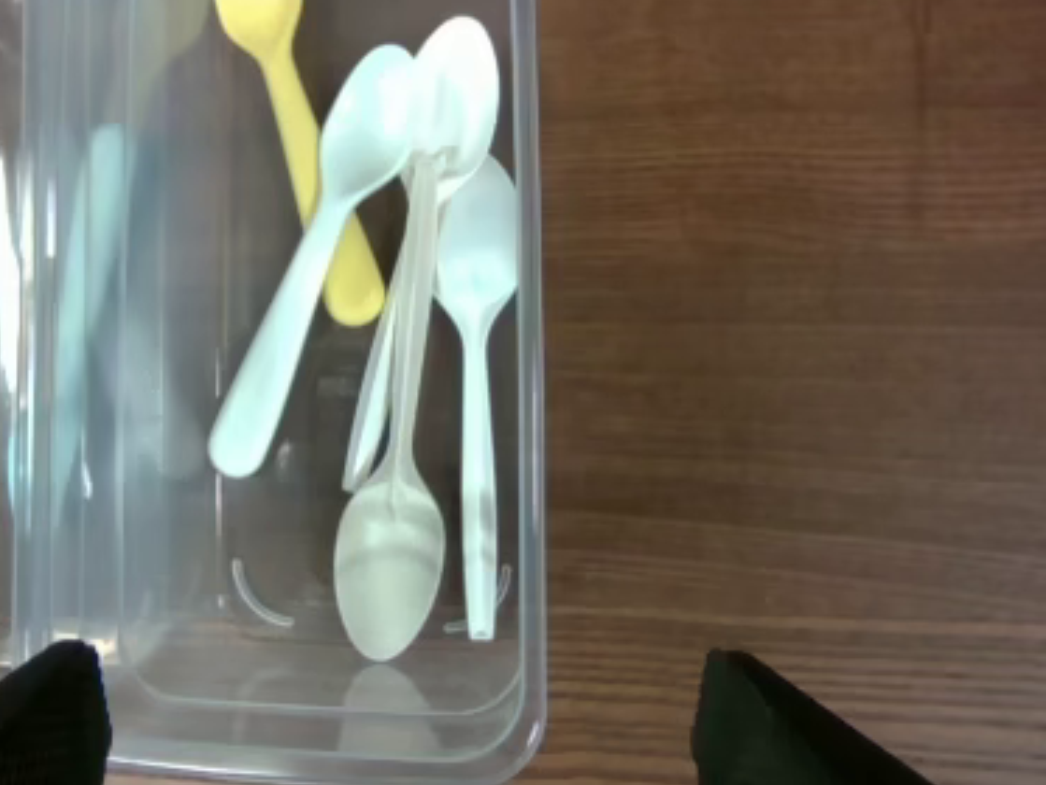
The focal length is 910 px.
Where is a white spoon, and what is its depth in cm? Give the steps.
Location: (371, 121)
Edge pixels: (233, 474), (403, 49)
Apparent span = √((403 - 233)² + (474 - 49)²) = 458 px
Actual span ≈ 15.9 cm
Distance from the camera = focal length × actual span / apparent span = 910 × 15.9 / 458 = 31.6 cm
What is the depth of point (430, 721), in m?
0.305
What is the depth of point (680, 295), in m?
0.307
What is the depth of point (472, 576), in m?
0.301
